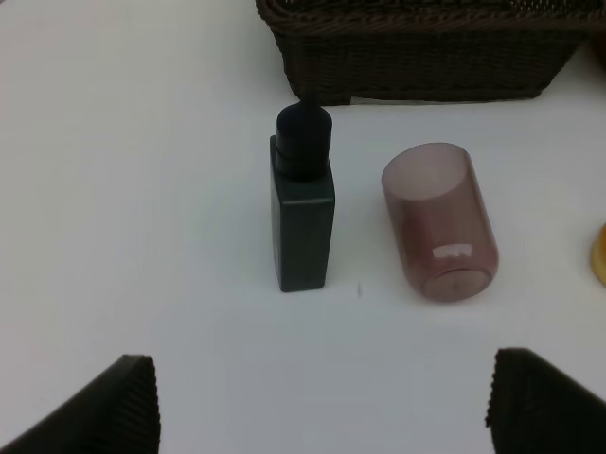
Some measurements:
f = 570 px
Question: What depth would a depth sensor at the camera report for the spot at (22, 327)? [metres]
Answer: ~0.394m

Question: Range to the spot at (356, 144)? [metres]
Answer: ~0.512m

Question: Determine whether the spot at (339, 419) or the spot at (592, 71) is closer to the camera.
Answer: the spot at (339, 419)

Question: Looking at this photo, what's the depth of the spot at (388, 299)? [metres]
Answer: ~0.414m

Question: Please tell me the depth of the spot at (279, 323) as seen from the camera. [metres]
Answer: ~0.400m

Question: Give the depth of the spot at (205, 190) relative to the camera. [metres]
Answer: ~0.475m

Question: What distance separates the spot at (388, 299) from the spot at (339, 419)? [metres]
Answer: ~0.095m

